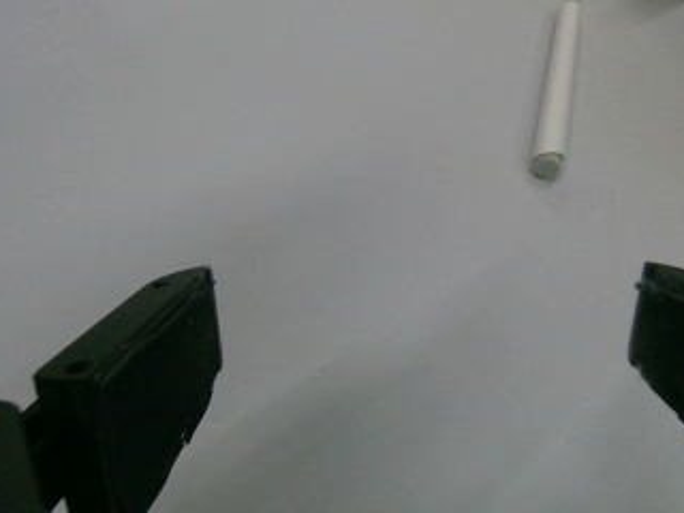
I'd like the distance from the camera to the long white stick at [556, 90]. Give it in centimeters. Round it. Leave out the unit.
21
distance camera point [573, 204]
Give it in centimeters. Round it. Leave out the unit.
18
What is the depth value of point [482, 189] in centimeters? Round it. Leave out the unit.
18
Which one is closer up, point [249, 486] or point [381, 195]?
point [249, 486]
Compare point [379, 372] with point [212, 75]: which one is closer to the camera?
point [379, 372]
Let me know the depth of point [289, 268]. Give it in centimeters. Round it. Leave out the unit.
16
Distance from point [249, 486] to point [379, 372] in centimeters? Round it. Leave out the unit.
5
Estimate the real-world distance between the long white stick at [556, 90] and point [381, 195]. Give it in centimeters. Round it. Leave out the unit.
10
